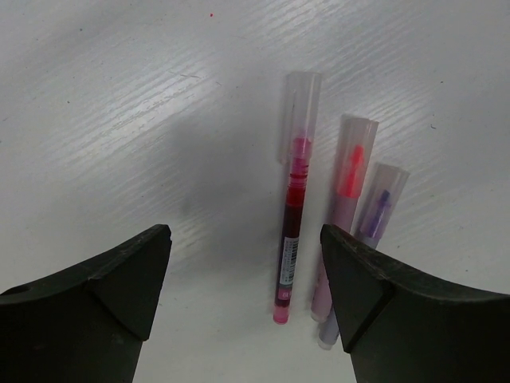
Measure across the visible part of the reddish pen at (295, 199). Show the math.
Physical size ≈ 14.0 cm
Opposite edges: (286, 321), (305, 72)
Apparent size = √((305 − 286)² + (321 − 72)²) = 250 px
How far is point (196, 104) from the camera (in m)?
0.147
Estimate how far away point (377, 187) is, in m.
0.165
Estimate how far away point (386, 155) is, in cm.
16.0
